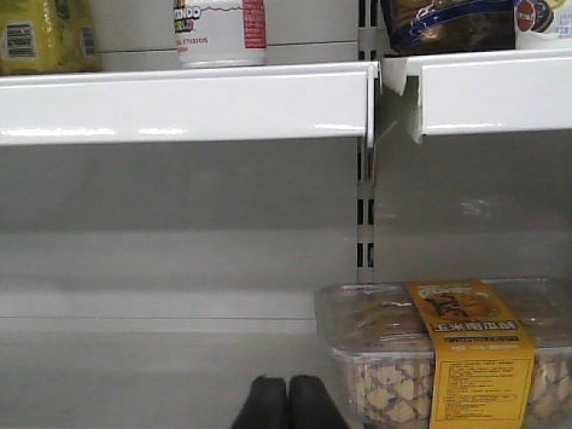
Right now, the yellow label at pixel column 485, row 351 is 36.0 centimeters from the gripper tips.
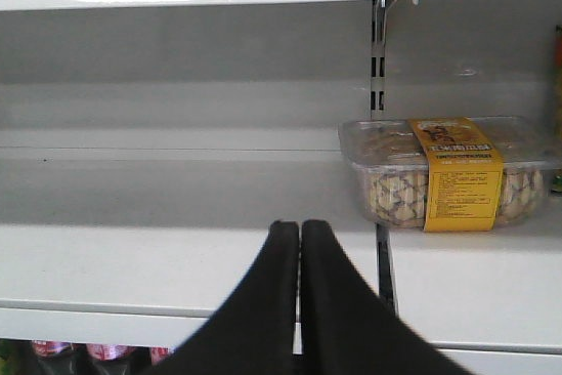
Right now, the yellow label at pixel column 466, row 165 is 42.7 centimeters from the gripper tips.
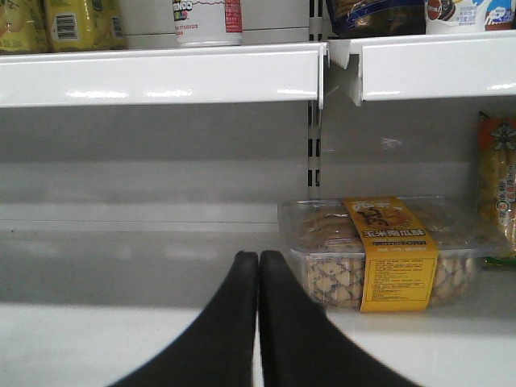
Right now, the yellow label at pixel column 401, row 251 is 32.9 centimeters from the gripper tips.
